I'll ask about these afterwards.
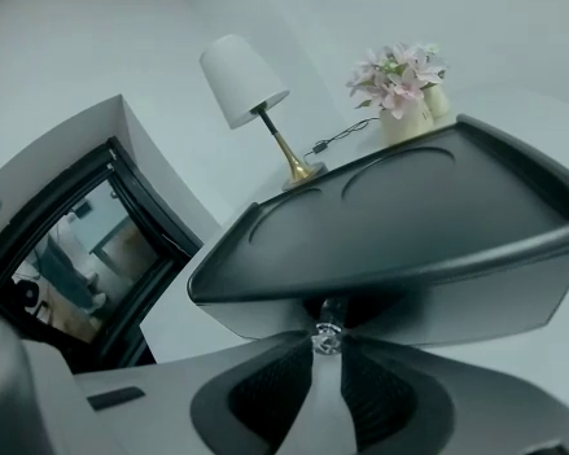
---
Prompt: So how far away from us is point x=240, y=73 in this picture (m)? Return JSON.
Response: {"answer_m": 0.326}

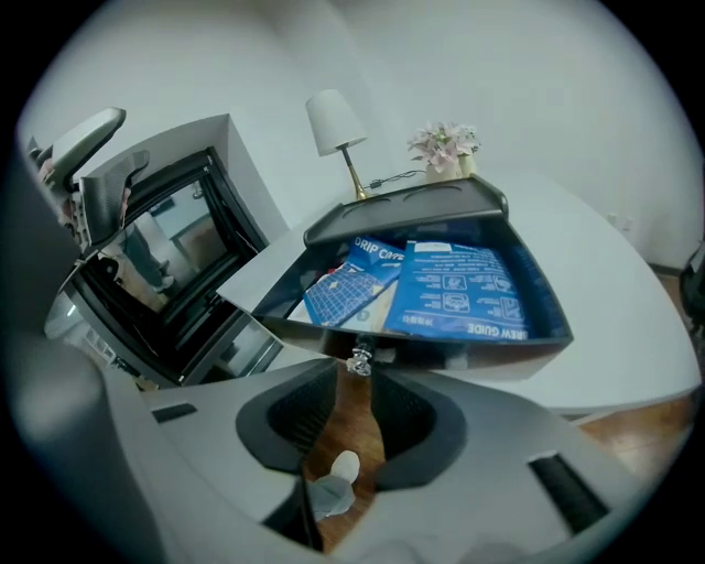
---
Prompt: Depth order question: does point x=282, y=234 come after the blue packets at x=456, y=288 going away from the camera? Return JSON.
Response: {"answer": true}

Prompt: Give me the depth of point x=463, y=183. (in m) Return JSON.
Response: {"answer_m": 0.189}

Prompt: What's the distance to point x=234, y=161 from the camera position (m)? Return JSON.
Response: {"answer_m": 0.569}

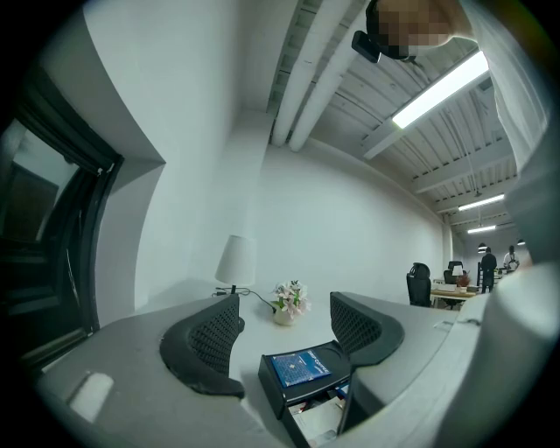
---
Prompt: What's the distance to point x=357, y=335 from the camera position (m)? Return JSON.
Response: {"answer_m": 0.065}

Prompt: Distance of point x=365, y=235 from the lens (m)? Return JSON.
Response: {"answer_m": 1.459}

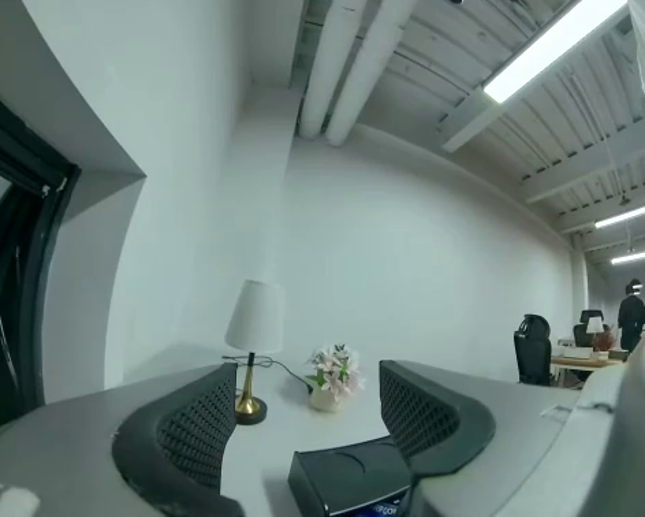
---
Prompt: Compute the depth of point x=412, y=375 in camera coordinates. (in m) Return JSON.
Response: {"answer_m": 0.090}

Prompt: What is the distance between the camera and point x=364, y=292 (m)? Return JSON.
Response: {"answer_m": 1.325}

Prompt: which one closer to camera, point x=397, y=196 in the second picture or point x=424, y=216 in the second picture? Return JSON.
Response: {"answer": "point x=424, y=216 in the second picture"}

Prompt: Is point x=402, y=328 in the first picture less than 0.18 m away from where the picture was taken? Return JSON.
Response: {"answer": true}

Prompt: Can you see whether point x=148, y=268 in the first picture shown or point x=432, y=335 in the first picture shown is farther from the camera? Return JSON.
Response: {"answer": "point x=148, y=268 in the first picture shown"}

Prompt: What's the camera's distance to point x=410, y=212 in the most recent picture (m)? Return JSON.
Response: {"answer_m": 1.507}

